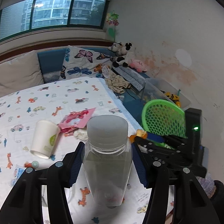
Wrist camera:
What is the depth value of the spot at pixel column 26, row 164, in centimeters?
Maybe 18.4 centimeters.
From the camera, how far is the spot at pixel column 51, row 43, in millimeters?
Close to 999 millimeters.
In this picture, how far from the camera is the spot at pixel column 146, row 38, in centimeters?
Estimated at 102.5 centimeters.
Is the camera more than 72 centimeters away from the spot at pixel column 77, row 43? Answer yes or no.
Yes.
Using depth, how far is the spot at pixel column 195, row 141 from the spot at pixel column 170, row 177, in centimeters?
Around 10.0 centimeters.
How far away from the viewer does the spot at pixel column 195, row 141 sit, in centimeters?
Close to 12.1 centimeters.
